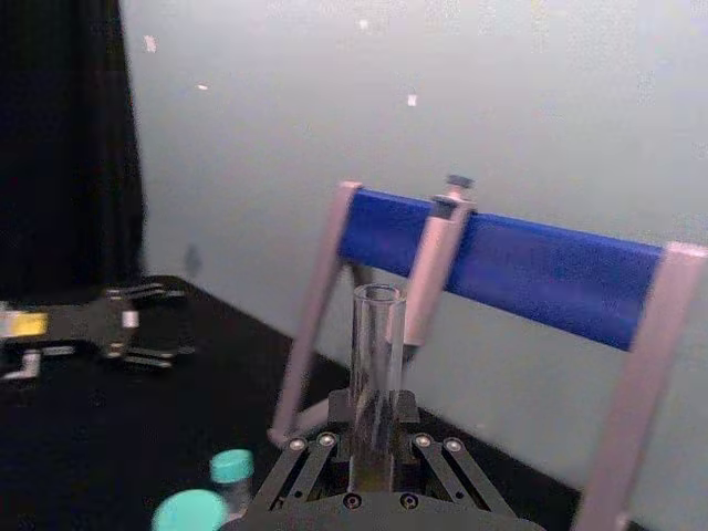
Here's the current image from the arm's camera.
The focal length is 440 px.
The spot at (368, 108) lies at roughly 52.4 cm from the camera.
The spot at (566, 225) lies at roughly 40.0 cm from the camera.
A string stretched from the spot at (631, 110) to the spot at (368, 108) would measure 27.6 cm.
